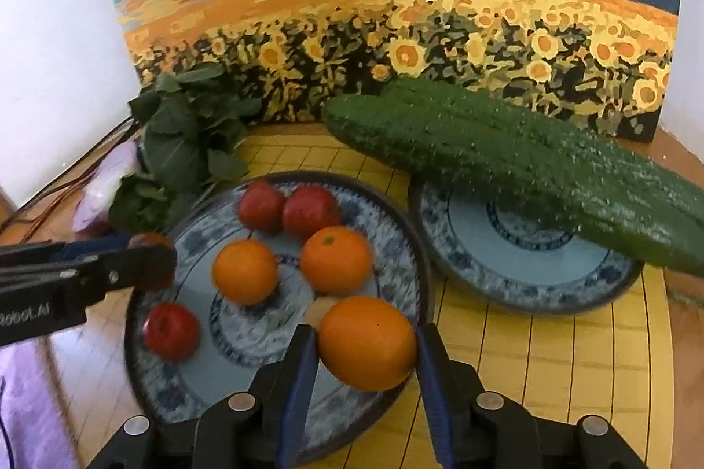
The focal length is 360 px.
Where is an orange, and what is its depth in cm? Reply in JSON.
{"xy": [366, 340], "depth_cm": 10.8}
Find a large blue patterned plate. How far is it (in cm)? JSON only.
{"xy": [530, 268], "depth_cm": 17.4}
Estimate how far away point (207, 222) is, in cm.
21.8
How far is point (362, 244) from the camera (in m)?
0.169
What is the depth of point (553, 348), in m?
0.150
